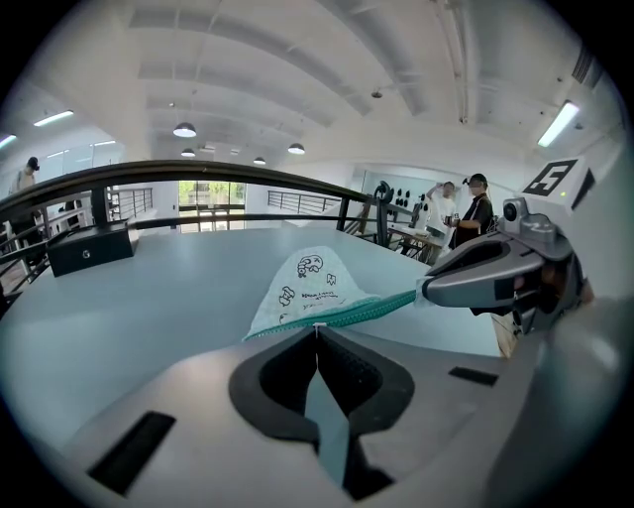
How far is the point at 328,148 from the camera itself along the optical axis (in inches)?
183.76

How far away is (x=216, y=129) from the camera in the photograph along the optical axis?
3.81 meters

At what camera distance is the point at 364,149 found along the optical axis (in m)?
3.91

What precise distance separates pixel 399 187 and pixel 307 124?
3.93 m

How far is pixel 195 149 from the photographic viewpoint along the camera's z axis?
159.25 inches

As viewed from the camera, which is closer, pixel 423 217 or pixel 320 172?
pixel 423 217

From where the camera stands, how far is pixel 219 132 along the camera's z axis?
3.99m

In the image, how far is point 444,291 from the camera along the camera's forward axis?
0.10 meters

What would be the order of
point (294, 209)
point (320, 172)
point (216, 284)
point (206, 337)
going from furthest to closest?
point (294, 209), point (320, 172), point (216, 284), point (206, 337)

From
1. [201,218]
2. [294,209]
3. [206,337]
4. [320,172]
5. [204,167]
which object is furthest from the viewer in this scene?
[294,209]

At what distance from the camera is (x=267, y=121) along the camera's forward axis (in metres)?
4.05

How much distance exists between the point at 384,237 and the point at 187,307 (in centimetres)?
129.4

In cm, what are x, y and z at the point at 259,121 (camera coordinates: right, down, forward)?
(-195.3, -452.9, 398.9)

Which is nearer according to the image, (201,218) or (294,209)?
(201,218)

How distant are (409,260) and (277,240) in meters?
0.53

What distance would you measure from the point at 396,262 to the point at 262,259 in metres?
0.45

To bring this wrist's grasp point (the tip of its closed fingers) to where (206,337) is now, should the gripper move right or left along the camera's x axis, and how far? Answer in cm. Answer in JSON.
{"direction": "left", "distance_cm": 13.9}

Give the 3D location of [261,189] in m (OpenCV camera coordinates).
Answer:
(-2.721, -3.183, 6.870)

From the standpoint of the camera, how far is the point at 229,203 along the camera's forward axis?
20.547 ft

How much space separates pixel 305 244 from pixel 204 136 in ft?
21.71

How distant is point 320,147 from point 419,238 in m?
5.19

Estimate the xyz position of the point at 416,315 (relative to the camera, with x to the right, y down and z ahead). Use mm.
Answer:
(191, 118, 241)

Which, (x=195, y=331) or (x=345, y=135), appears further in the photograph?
(x=345, y=135)

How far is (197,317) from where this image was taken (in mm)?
163

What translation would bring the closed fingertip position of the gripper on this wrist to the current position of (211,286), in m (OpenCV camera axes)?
(-0.192, 0.005, 0.121)

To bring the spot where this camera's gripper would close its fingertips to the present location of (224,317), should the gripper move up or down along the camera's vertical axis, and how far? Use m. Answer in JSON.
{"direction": "down", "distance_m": 0.035}

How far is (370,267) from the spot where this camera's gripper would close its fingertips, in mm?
351
